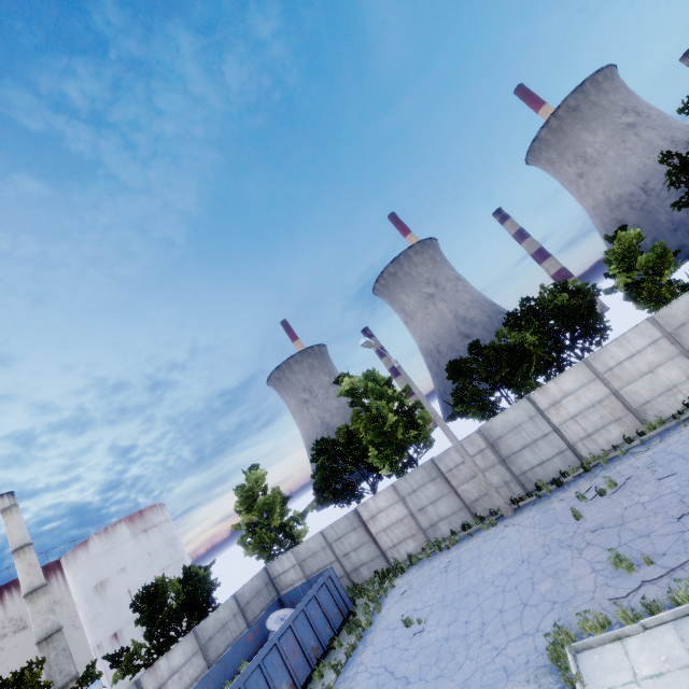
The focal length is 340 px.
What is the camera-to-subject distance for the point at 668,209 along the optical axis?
230 feet

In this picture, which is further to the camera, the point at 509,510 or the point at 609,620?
the point at 509,510

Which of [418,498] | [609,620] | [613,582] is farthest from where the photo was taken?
[418,498]

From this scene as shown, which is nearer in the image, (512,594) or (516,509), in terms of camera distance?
(512,594)

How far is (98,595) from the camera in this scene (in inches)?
1655

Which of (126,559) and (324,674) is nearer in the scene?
(324,674)

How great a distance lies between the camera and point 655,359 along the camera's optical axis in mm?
14539

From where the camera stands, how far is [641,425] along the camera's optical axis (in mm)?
14719

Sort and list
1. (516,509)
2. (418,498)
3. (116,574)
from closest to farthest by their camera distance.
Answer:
(516,509)
(418,498)
(116,574)

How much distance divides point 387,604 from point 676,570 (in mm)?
11855

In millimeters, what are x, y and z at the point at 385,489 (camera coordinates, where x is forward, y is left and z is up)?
(19672, -2367, -8268)

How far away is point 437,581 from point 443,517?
404 centimetres

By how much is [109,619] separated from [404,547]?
145ft

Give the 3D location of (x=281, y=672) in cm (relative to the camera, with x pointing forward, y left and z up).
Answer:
(1313, 240, -1250)

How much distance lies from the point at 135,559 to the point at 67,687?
1222cm

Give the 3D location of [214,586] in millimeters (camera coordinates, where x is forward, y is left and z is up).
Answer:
(23109, 8702, -16213)

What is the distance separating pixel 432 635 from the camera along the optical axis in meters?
11.4

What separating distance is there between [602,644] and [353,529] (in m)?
14.7

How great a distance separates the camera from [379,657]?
12.2 meters

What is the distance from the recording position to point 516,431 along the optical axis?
16.8m

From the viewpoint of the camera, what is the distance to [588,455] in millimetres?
15523

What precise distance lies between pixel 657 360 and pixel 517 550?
9882mm

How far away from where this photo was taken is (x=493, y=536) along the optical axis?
1498cm
